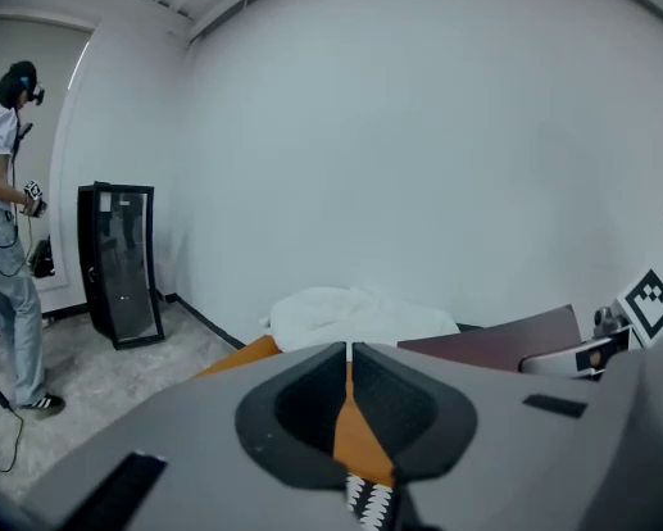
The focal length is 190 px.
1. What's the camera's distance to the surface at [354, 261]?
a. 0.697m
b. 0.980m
a. 0.697m
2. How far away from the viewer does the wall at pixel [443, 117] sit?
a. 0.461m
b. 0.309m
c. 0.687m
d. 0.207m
a. 0.461m
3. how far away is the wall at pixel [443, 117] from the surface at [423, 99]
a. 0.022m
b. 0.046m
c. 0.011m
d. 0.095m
d. 0.095m
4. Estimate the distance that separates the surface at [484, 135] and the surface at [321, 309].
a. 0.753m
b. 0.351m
a. 0.753m
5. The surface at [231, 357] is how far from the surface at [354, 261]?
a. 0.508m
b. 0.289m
a. 0.508m
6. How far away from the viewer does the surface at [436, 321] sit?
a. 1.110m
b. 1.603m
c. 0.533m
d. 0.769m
c. 0.533m
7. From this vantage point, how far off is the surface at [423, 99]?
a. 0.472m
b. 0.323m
a. 0.472m
